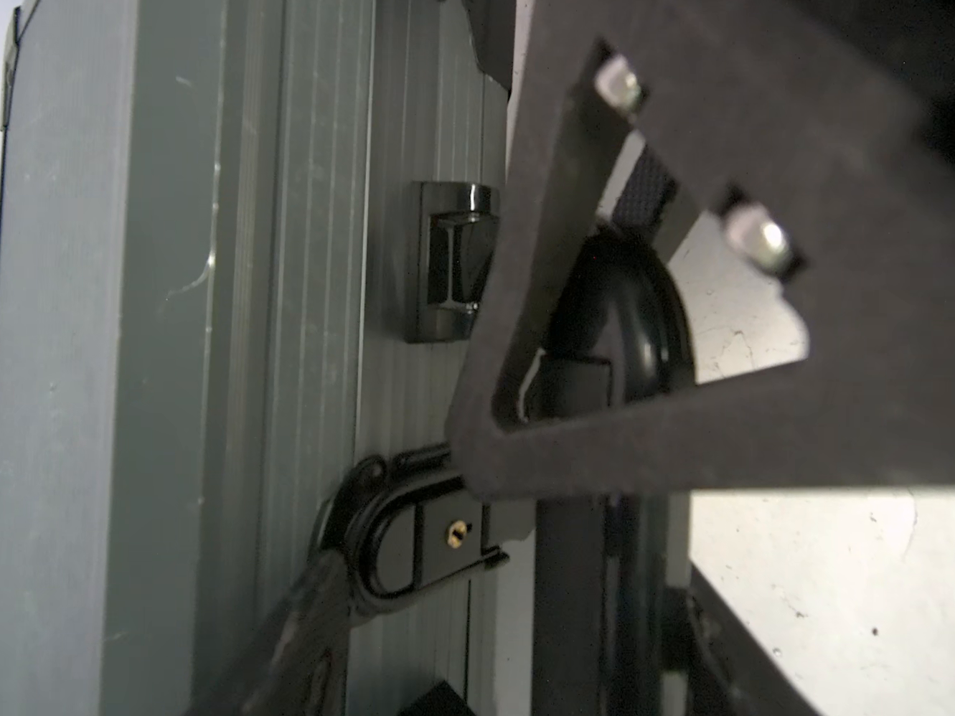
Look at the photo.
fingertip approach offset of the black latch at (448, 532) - 0.8 centimetres
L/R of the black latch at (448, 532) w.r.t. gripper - Left
